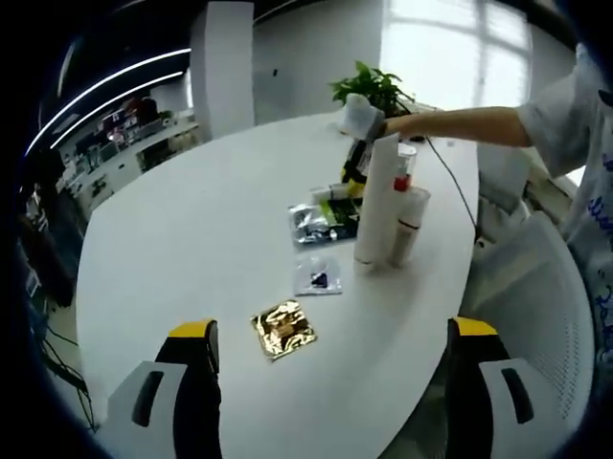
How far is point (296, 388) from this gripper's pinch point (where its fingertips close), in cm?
11.8

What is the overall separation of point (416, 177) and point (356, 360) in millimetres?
509

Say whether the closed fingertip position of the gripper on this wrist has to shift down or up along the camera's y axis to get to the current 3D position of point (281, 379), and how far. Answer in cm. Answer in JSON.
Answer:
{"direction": "down", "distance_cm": 10.1}

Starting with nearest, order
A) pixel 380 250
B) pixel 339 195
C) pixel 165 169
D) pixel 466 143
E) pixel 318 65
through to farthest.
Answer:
pixel 380 250, pixel 339 195, pixel 165 169, pixel 466 143, pixel 318 65

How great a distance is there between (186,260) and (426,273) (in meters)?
0.39

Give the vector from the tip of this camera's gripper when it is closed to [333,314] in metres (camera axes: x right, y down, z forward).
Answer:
(0.011, 0.044, 0.110)

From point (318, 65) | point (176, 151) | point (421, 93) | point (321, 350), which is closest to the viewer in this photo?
point (321, 350)

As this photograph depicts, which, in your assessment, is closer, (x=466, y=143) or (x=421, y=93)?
(x=466, y=143)

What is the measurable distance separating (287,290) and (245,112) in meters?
2.89

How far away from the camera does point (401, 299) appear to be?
24.8cm

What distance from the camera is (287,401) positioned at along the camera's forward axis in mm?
153

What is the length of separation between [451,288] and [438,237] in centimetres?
11.3

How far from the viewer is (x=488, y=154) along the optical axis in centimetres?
99.2

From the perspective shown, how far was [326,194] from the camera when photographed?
1.301ft

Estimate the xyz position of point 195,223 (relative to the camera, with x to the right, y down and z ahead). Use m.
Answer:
(-0.269, -0.026, 0.355)

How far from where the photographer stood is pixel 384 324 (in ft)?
0.73

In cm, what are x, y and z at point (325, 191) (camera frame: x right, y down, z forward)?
(-0.3, -8.7, 39.5)

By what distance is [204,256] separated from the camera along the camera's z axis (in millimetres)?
292

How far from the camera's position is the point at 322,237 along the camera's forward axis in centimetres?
33.0

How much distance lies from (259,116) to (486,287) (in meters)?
3.61

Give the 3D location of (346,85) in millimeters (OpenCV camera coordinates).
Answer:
(97, -753, 809)

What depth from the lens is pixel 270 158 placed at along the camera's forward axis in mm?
599

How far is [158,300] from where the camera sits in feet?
0.72

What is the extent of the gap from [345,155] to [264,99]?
2941 mm

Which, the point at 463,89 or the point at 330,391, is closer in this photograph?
the point at 330,391

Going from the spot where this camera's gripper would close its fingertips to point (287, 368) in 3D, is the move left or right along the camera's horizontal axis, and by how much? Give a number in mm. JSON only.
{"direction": "left", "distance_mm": 39}

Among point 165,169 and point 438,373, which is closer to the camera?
point 438,373
